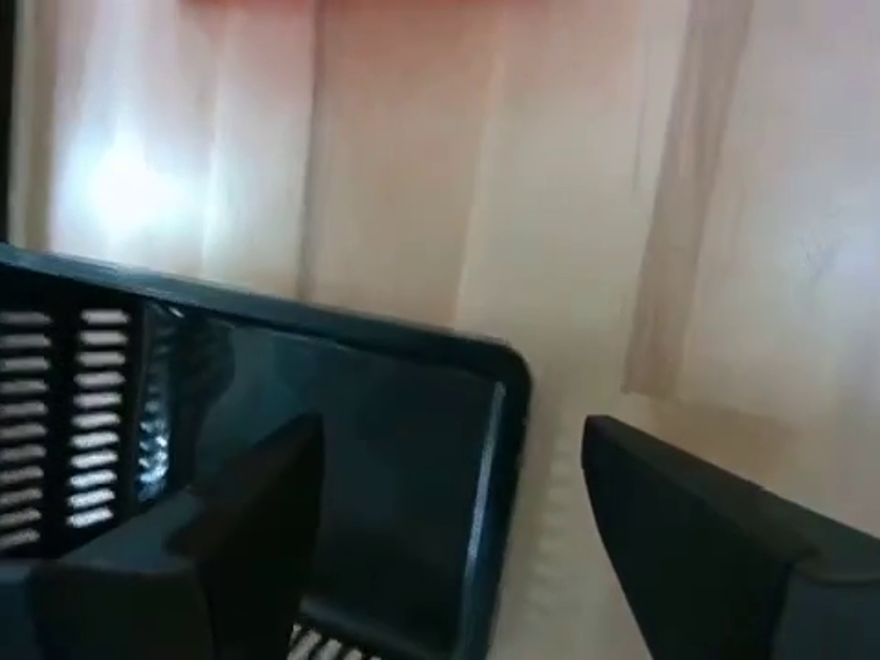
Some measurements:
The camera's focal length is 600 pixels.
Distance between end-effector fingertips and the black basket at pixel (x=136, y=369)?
14.2 cm from the fingertips.
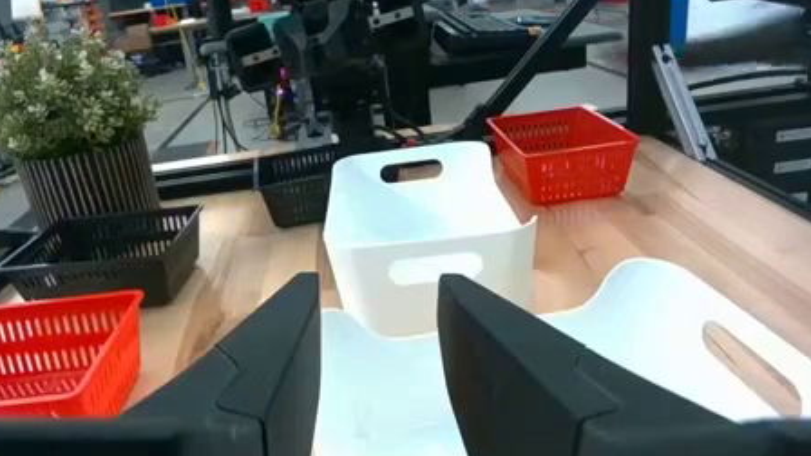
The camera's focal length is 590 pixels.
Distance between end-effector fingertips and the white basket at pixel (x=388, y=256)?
27.7 cm from the fingertips.
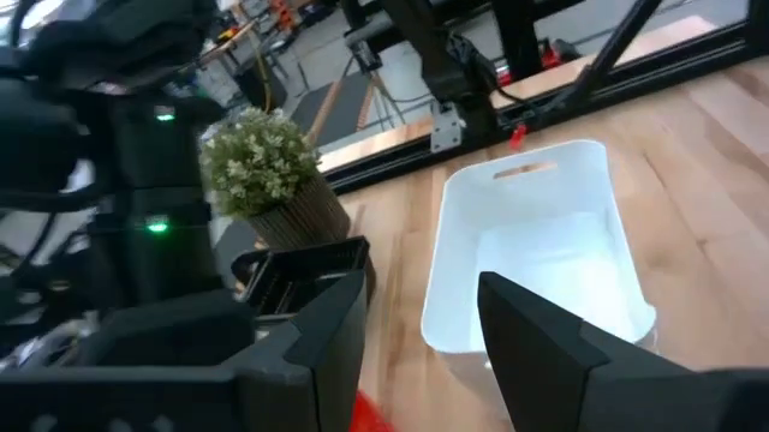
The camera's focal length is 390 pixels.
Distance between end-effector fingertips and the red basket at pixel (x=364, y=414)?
31.6 cm from the fingertips.
